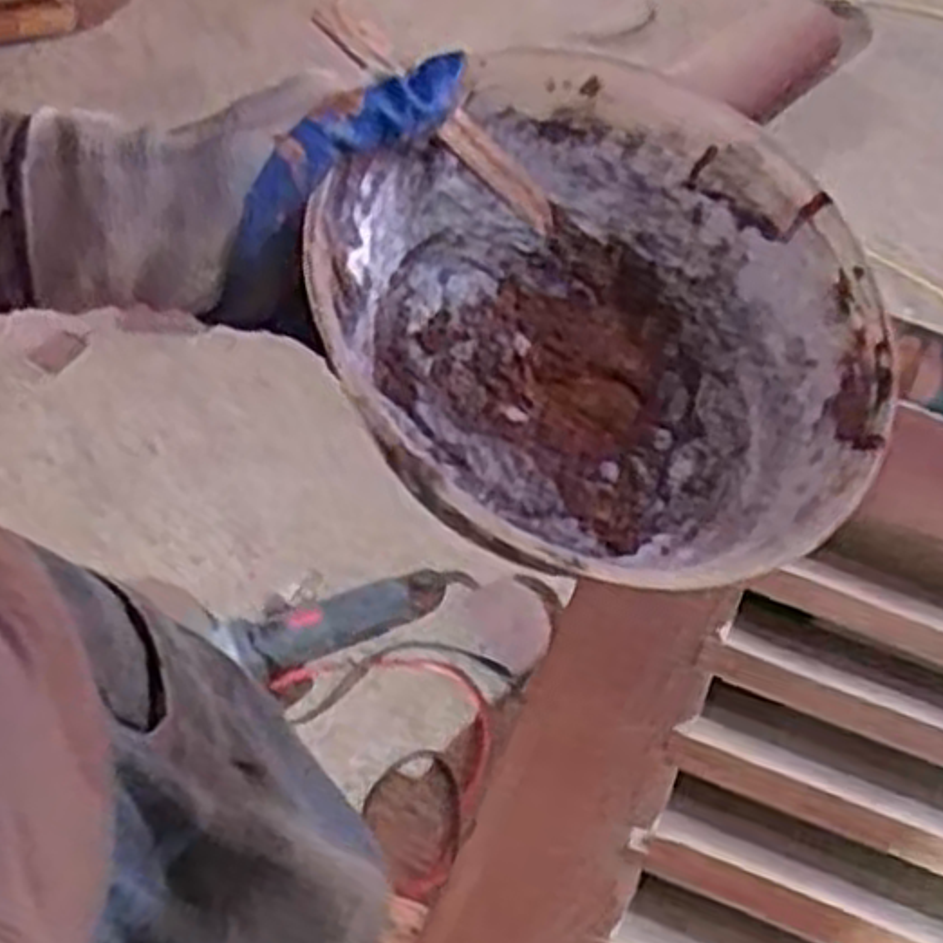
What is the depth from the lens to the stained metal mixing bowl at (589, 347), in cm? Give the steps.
Edges: (313, 320), (890, 320)
Actual size parallel to the image plane: about 21.4 cm
Apparent size = 890 - 313 = 577 px
Focal length: about 1270 px
Depth = focal length * actual size / apparent size = 1270 * 21.4 / 577 = 47.1 cm
